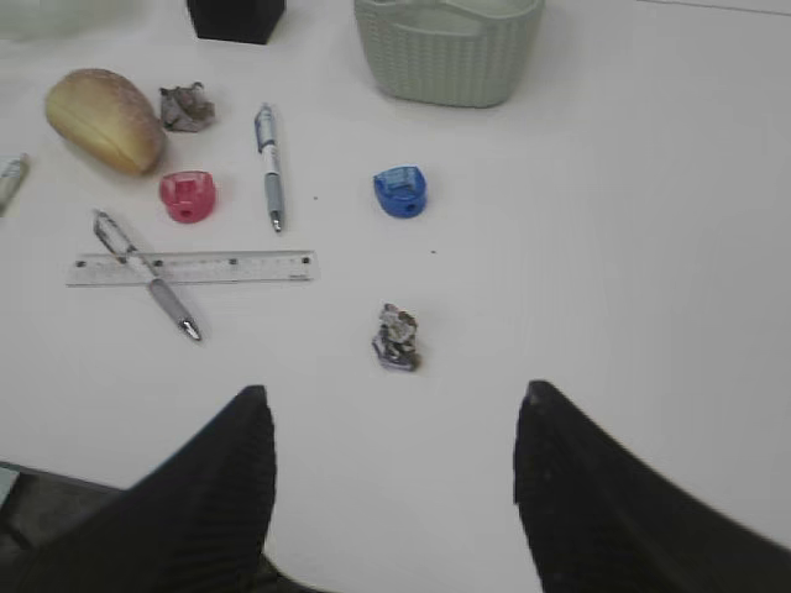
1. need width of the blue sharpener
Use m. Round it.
0.04 m.
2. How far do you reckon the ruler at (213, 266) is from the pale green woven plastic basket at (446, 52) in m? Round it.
0.24 m.
